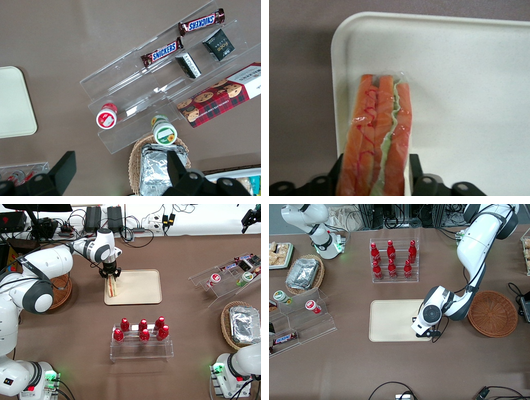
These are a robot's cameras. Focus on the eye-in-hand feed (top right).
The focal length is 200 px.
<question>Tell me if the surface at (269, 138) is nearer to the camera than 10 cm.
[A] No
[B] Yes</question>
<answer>[A] No</answer>
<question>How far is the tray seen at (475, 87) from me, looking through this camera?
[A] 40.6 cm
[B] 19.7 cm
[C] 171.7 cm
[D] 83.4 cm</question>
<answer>[B] 19.7 cm</answer>
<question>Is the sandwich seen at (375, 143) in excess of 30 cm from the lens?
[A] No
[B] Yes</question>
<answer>[A] No</answer>
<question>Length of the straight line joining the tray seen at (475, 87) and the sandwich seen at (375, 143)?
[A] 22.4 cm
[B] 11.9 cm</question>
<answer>[B] 11.9 cm</answer>
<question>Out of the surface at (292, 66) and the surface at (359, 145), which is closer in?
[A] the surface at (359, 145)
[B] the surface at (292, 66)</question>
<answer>[A] the surface at (359, 145)</answer>
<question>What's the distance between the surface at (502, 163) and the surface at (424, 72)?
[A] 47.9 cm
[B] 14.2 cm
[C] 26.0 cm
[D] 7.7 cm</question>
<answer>[B] 14.2 cm</answer>
